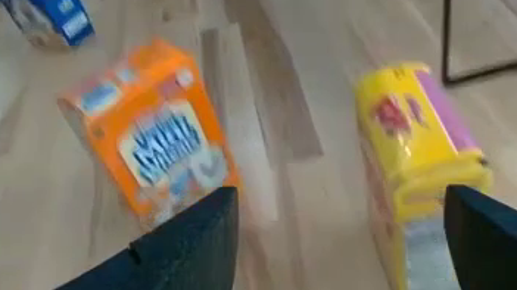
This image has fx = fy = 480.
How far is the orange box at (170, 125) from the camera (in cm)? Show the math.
Physical size ~ 7.5 cm
Opposite edges: (98, 162), (212, 104)
Size in the image = sqrt((212 - 98)**2 + (162 - 104)**2) = 128 px
Depth = focal length * physical size / size in the image = 480 * 7.5 / 128 = 28.1 cm
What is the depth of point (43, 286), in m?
0.324
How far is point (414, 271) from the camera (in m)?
0.231
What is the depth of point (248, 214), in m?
0.343
